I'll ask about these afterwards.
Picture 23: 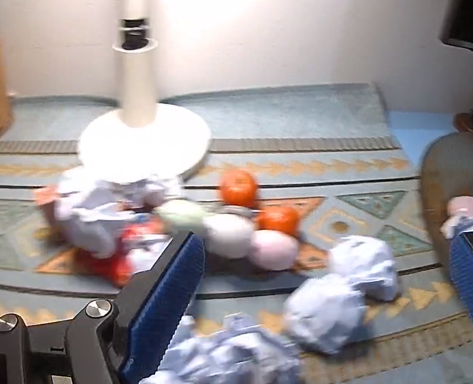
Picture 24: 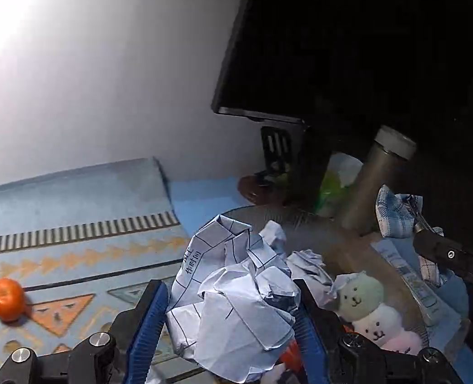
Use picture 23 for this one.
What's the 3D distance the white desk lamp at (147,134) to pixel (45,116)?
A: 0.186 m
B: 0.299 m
A

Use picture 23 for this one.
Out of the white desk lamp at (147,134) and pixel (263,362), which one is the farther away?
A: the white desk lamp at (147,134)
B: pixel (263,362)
A

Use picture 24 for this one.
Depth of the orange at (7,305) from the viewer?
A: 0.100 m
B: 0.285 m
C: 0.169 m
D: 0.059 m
C

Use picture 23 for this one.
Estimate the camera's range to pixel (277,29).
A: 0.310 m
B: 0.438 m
B

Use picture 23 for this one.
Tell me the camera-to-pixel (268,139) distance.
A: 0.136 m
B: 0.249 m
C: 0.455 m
C

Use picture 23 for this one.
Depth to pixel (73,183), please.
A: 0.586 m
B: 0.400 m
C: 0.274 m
C

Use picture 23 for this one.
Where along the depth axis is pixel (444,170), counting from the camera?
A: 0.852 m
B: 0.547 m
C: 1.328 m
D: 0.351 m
D

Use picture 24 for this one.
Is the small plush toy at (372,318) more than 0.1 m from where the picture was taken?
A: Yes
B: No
A

